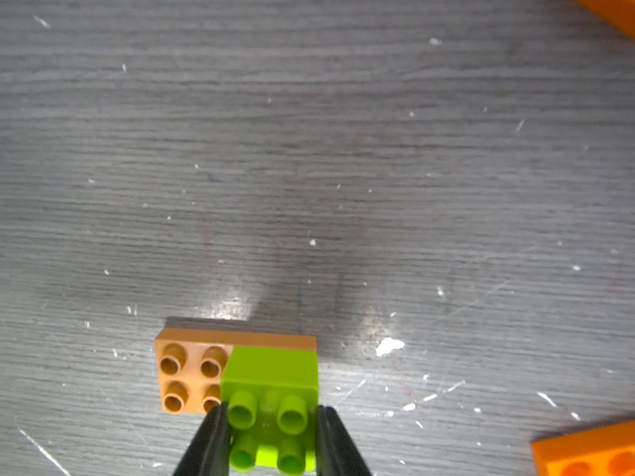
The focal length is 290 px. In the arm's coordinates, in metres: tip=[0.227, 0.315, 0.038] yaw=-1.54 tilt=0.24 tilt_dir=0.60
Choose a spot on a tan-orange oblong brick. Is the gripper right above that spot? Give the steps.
Tan-orange oblong brick: at (187, 370)
Going straight down, the gripper lands at: (284, 419)
Offset right in the image ≈ -0.040 m
Offset up in the image ≈ 0.003 m
Image right, in the arm's axes = (cos(yaw), sin(yaw)) = (cos(-1.54), sin(-1.54)) = (0.031, -1.000)
Image up, in the arm's axes = (-sin(yaw), cos(yaw)) = (1.000, 0.031)
Move = offset right × image right + offset up × image up = -0.040 × (0.031, -1.000) + 0.003 × (1.000, 0.031) = (0.002, 0.040) m
New position = tip + move = (0.227, 0.315) + (0.002, 0.040) = (0.229, 0.355) m
Length of the move = √(0.002² + 0.040²) = 0.040 m
Lined up (within 0.02 m)? 0.040 ≥ 0.02, so no
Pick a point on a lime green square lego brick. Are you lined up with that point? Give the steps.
Lime green square lego brick: at (268, 374)
Going straight down, the gripper lands at: (284, 419)
Offset right in the image ≈ -0.006 m
Offset up in the image ≈ 0.012 m
Image right, in the arm's axes = (cos(yaw), sin(yaw)) = (cos(-1.54), sin(-1.54)) = (0.031, -1.000)
Image up, in the arm's axes = (-sin(yaw), cos(yaw)) = (1.000, 0.031)
Move = offset right × image right + offset up × image up = -0.006 × (0.031, -1.000) + 0.012 × (1.000, 0.031) = (0.012, 0.006) m
New position = tip + move = (0.227, 0.315) + (0.012, 0.006) = (0.239, 0.321) m
Length of the move = √(0.012² + 0.006²) = 0.013 m
Lined up (within 0.02 m)? 0.013 < 0.02, so yes
